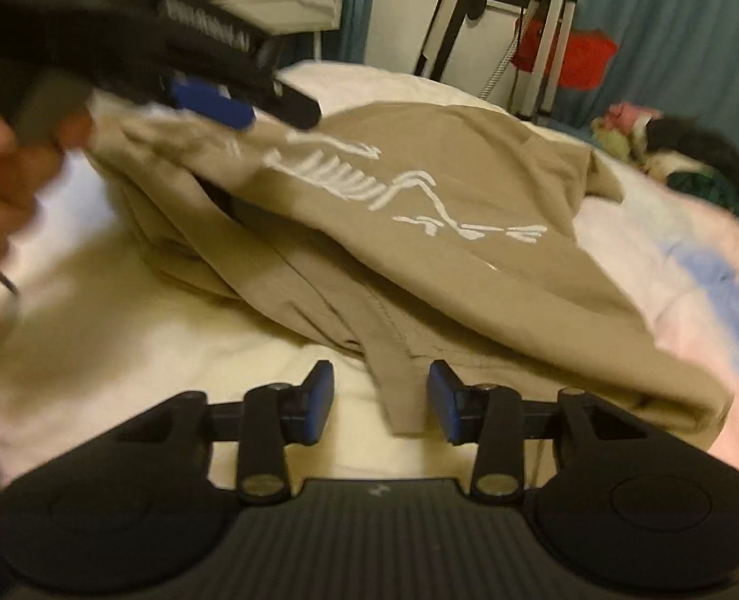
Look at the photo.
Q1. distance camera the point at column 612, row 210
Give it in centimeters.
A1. 42.9 centimeters

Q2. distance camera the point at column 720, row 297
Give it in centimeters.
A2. 33.4 centimeters

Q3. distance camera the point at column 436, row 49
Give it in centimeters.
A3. 108.6 centimeters

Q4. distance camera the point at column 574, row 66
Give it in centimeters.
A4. 97.0 centimeters

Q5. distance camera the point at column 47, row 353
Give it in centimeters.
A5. 19.3 centimeters

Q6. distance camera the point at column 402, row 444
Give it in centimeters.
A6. 18.2 centimeters

